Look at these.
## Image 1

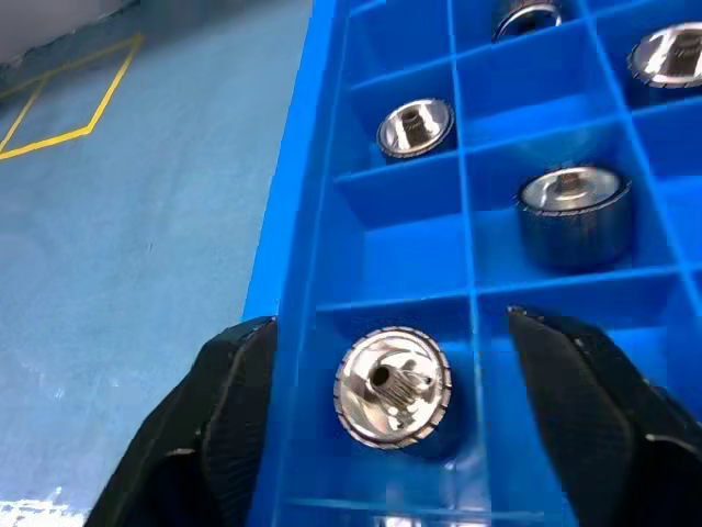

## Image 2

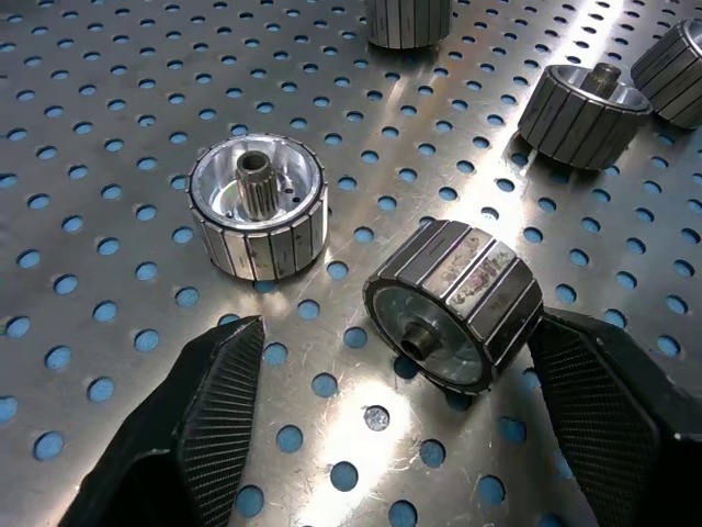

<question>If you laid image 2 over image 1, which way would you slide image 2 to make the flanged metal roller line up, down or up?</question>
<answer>down</answer>
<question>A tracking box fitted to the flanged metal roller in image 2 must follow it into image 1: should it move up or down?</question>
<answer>down</answer>
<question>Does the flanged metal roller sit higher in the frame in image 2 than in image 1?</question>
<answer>yes</answer>
